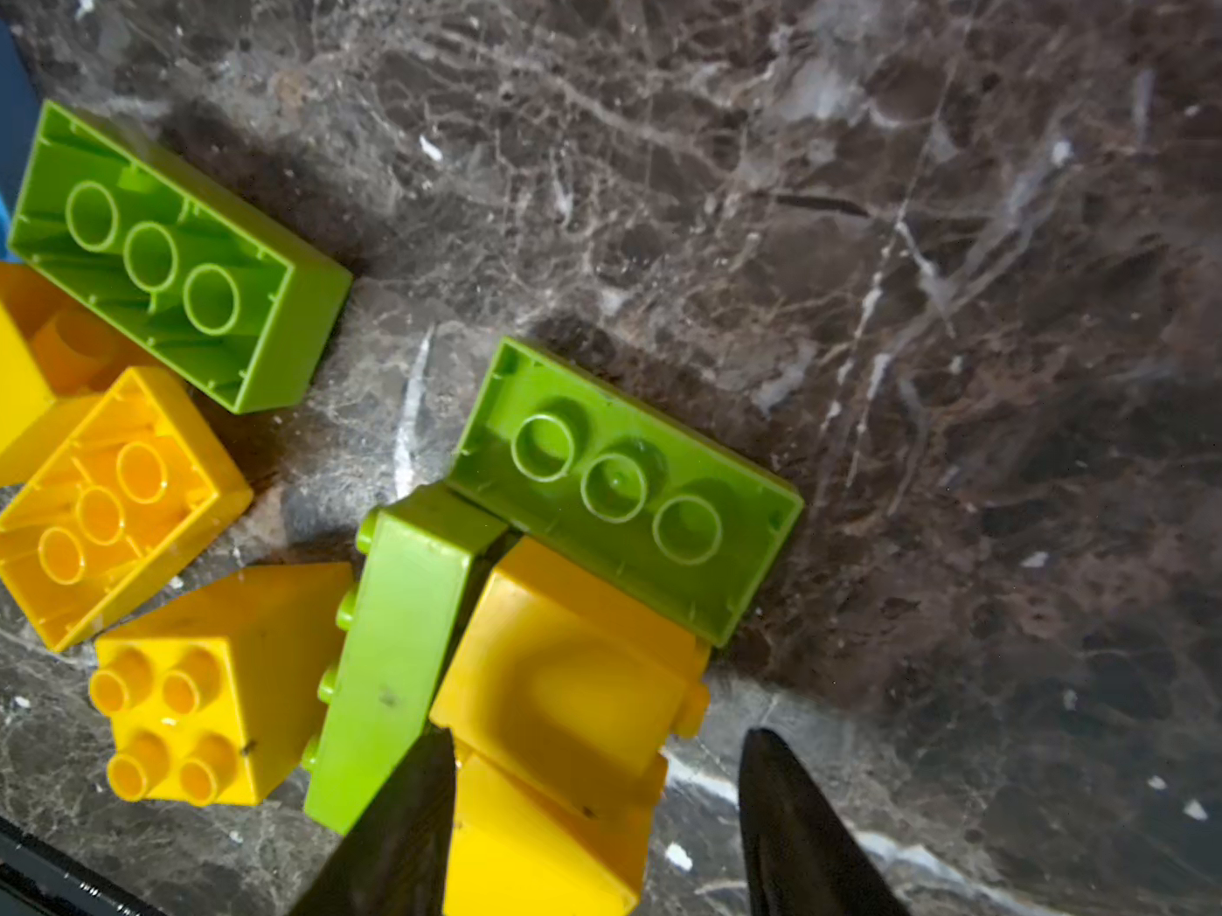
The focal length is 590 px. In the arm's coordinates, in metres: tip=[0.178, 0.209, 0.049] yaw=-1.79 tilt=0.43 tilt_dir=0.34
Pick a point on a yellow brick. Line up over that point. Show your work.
Yellow brick: at (558, 701)
Going straight down, the gripper lands at: (597, 729)
Offset right in the image: about -0.006 m
Offset up in the image: about 0.005 m
Image right, in the arm's axes = (cos(yaw), sin(yaw)) = (cos(-1.79), sin(-1.79)) = (-0.217, -0.976)
Image up, in the arm's axes = (-sin(yaw), cos(yaw)) = (0.976, -0.217)
Move = offset right * image right + offset up * image up = -0.006 * (-0.217, -0.976) + 0.005 * (0.976, -0.217) = (0.006, 0.005) m
Goal = tip + move = (0.178, 0.209) + (0.006, 0.005) = (0.184, 0.214) m
Length of the move = sqrt(0.006^2 + 0.005^2) = 0.008 m
Lined up before the move (within 0.02 m)? 0.008 < 0.02, so yes
